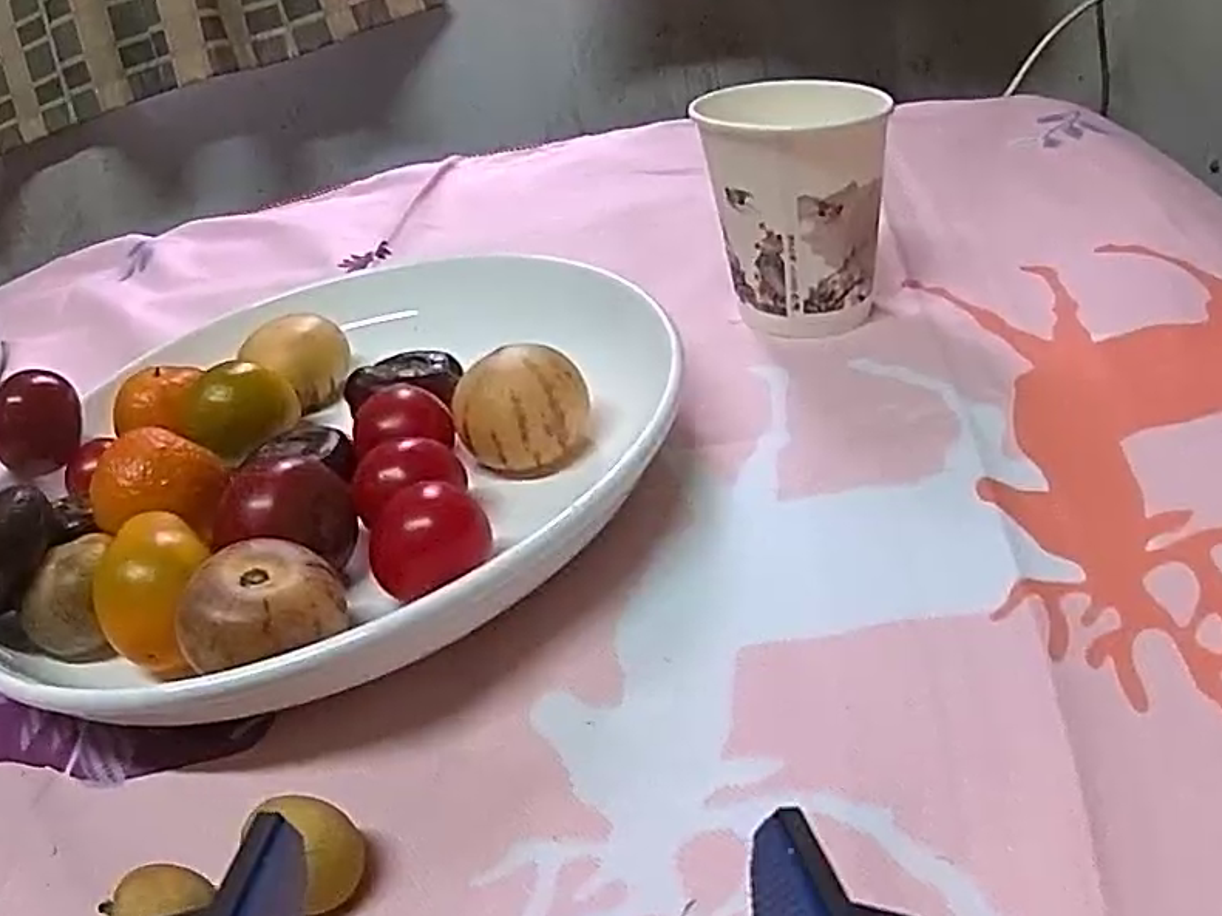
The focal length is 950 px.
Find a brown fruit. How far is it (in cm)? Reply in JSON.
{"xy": [258, 595], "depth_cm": 21.3}
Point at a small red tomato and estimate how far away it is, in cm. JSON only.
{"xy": [431, 533], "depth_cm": 23.6}
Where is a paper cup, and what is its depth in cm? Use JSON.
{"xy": [791, 149], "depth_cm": 27.4}
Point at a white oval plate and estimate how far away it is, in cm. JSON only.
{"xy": [465, 309], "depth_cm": 36.9}
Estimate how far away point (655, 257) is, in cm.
40.0
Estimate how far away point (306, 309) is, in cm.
39.4
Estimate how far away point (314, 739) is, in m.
0.232
